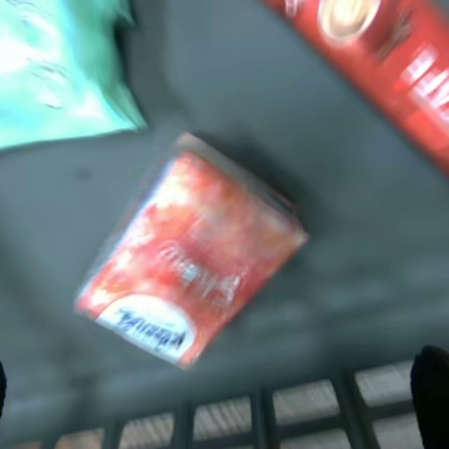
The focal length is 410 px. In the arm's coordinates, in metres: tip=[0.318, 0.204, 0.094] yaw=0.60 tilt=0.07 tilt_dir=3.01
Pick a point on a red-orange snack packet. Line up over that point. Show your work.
Red-orange snack packet: at (213, 235)
Where the gripper would land: (217, 267)
Gap right in the image ~ -0.002 m
Gap up in the image ~ 0.012 m
Image right, in the arm's axes = (cos(yaw), sin(yaw)) = (cos(0.60), sin(0.60)) = (0.825, 0.565)
Image up, in the arm's axes = (-sin(yaw), cos(yaw)) = (-0.565, 0.825)
Move = gap right * image right + gap up * image up = -0.002 * (0.825, 0.565) + 0.012 * (-0.565, 0.825) = (-0.008, 0.009) m
Goal = tip + move = (0.318, 0.204) + (-0.008, 0.009) = (0.310, 0.213) m
Distance to move = sqrt((-0.008)**2 + 0.009**2) = 0.012 m
Lined up before moving (within 0.02 m)? 0.012 < 0.02, so yes
